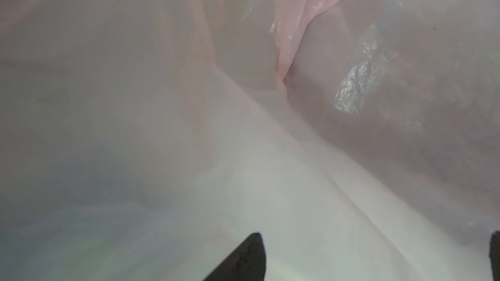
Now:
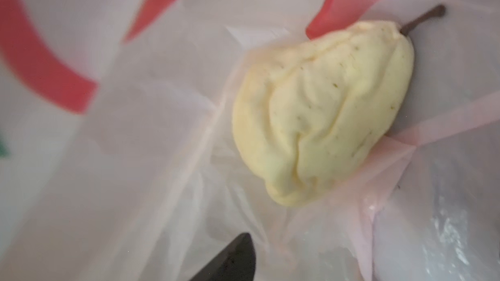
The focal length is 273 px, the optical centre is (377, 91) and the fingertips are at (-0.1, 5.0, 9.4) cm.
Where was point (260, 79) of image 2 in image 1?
out of view
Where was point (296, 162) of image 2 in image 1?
out of view
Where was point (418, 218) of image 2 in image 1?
[362, 24]
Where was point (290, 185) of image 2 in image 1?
out of view
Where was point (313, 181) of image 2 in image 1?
out of view
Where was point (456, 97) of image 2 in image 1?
out of view
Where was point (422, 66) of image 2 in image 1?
out of view
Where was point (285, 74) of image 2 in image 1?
out of view
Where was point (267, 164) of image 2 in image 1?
out of view
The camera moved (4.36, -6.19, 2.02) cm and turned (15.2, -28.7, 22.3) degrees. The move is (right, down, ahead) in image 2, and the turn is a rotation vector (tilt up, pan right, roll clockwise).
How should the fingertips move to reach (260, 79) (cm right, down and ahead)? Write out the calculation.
Match in image 1: out of view, so can't triangulate
Estimated depth ≈ 10.7 cm
Right of the camera = (x - centre x) * depth / focal length = (260 - 377) * 10.7 / 273 = -4.6 cm
Down from the camera = (y - centre y) * depth / focal length = (79 - 91) * 10.7 / 273 = -0.5 cm
From the fingertips = (right, down, depth) - fingertips = (-4.6, -0.5, 10.7) - (-0.1, 5.0, 9.4) = (-4.5, -5.5, 1.3) cm
Between the fingers? no
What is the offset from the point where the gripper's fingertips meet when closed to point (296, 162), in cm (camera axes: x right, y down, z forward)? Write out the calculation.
Match in image 1: out of view, so can't triangulate
Estimated depth ≈ 10.3 cm
Right of the camera ≈ -3.1 cm
Down from the camera ≈ 2.5 cm
From the fingertips = (right, down, depth) - fingertips = (-3.1, 2.5, 10.3) - (-0.1, 5.0, 9.4) = (-3.0, -2.5, 0.9) cm
Between the fingers? no
